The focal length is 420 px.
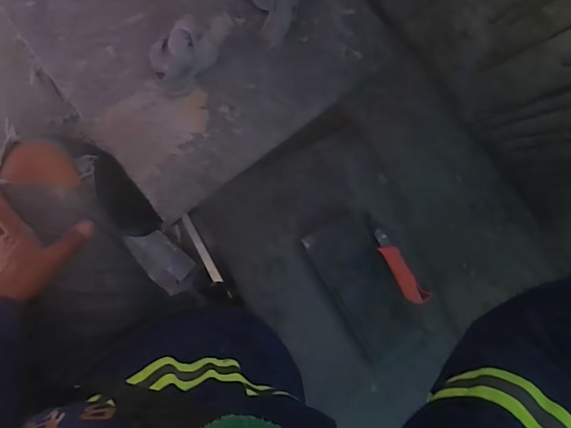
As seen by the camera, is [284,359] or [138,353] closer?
[138,353]

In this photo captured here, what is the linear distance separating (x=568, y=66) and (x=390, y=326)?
1.492ft

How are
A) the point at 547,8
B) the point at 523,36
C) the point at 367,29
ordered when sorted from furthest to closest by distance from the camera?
1. the point at 367,29
2. the point at 523,36
3. the point at 547,8

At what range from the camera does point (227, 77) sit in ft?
2.197

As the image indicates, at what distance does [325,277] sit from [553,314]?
333mm

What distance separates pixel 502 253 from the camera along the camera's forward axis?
0.758 m

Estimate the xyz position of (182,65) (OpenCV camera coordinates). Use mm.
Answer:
(-160, -230, 636)

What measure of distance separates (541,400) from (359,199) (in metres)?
0.392

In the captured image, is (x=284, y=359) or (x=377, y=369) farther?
(x=377, y=369)

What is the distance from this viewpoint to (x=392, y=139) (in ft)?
2.419

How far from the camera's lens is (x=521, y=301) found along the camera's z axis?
1.546 ft

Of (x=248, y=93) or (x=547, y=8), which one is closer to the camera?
(x=547, y=8)

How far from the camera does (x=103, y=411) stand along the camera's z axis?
1.016 ft

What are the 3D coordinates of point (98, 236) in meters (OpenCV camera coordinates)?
(-0.260, 0.031, 0.578)

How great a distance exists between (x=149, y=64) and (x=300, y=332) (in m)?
0.502

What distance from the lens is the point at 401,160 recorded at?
73.5cm

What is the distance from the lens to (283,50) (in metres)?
0.687

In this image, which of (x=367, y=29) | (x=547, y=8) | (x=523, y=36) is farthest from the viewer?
(x=367, y=29)

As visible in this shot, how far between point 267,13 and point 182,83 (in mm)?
178

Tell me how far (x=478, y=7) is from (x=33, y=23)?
647mm

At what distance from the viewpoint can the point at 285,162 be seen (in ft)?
2.297

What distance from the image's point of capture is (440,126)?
2.427 ft

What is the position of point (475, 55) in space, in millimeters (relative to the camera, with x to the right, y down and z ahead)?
(275, -230, 608)
